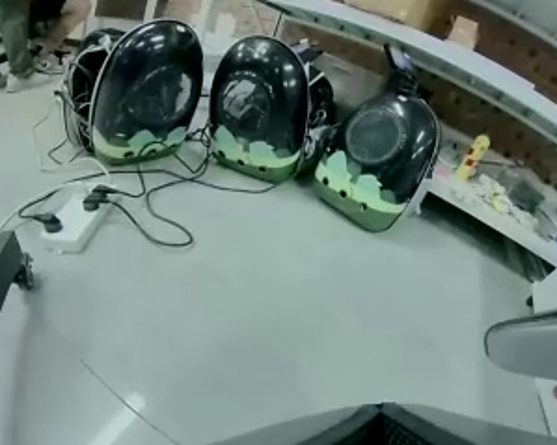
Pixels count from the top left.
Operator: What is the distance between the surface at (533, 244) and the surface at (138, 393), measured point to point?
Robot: roughly 123.0 cm
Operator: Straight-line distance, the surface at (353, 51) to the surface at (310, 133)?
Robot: roughly 97.8 cm
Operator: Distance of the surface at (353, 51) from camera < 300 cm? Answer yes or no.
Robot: yes
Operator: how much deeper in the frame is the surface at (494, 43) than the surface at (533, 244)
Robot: roughly 32.5 cm
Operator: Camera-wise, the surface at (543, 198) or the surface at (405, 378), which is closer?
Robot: the surface at (405, 378)
